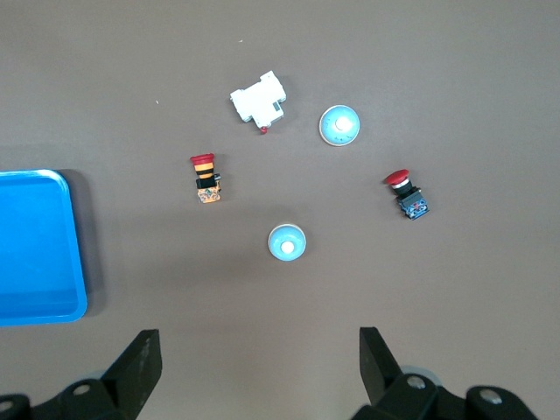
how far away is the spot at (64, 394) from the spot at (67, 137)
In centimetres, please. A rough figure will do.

57 centimetres

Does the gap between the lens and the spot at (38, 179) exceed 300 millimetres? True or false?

true

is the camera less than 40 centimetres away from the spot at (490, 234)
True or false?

false

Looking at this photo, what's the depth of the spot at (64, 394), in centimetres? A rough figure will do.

10 centimetres

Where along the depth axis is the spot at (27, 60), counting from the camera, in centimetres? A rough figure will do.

54 centimetres

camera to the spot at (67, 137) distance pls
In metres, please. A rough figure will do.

0.56 metres

